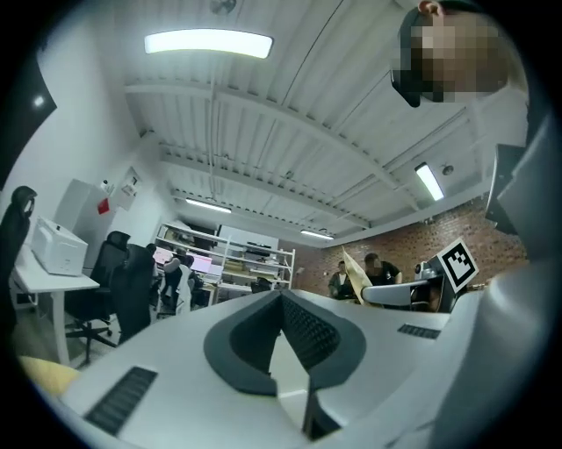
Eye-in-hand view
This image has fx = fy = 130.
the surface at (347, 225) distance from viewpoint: 560 cm
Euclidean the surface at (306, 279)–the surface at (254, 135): 753 cm
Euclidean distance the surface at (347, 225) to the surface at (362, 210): 142 cm
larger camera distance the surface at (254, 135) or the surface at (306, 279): The surface at (306, 279)
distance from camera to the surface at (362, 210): 431 cm
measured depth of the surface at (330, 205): 442 cm
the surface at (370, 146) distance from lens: 209 cm
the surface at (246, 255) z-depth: 532 cm
